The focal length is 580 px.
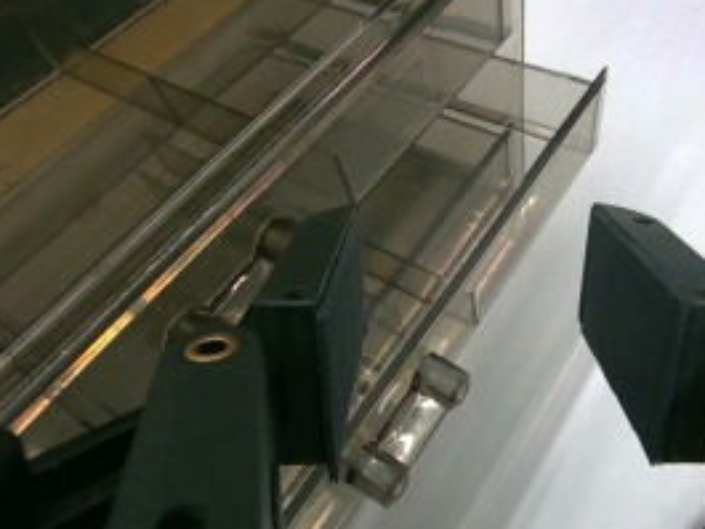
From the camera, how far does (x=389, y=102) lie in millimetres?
136

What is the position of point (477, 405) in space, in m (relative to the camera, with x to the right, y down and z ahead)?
(0.040, 0.045, 0.179)

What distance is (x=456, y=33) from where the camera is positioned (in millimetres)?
145

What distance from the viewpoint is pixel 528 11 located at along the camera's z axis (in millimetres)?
296

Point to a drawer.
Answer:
(496,203)

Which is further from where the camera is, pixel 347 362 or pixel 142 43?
pixel 142 43

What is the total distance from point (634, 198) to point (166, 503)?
206mm

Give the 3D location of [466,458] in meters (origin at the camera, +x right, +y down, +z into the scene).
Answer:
(0.035, 0.059, 0.171)

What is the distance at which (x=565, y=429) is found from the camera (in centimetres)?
16.8

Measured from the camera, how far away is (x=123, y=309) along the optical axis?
10.0 cm

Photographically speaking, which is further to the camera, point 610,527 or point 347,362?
point 610,527

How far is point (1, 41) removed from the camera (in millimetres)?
189

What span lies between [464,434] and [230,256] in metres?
0.099

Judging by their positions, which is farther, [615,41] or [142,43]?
[615,41]

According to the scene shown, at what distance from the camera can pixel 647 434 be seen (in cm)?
7.7

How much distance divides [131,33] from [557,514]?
0.205 metres

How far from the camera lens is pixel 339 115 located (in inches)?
4.84

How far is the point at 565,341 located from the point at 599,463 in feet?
0.135
